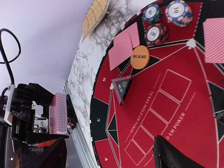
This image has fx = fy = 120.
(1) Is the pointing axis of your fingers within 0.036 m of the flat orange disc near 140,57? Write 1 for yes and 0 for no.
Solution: 0
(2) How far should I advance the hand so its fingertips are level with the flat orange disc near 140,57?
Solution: 163 mm.
